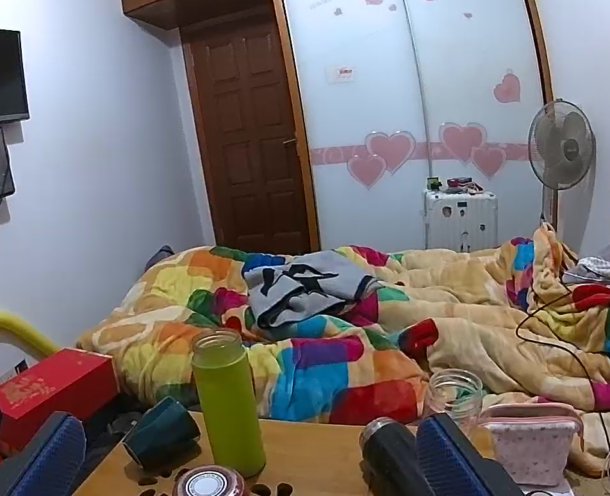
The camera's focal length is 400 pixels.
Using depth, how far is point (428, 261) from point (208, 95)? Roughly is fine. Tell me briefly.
Somewhere around 238 cm.
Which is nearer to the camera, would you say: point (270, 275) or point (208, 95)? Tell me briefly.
Point (270, 275).
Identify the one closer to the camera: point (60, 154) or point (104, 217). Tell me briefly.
Point (60, 154) is closest.
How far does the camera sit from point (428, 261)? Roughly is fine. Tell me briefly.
Around 130 cm.
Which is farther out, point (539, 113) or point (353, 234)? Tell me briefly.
That would be point (353, 234).
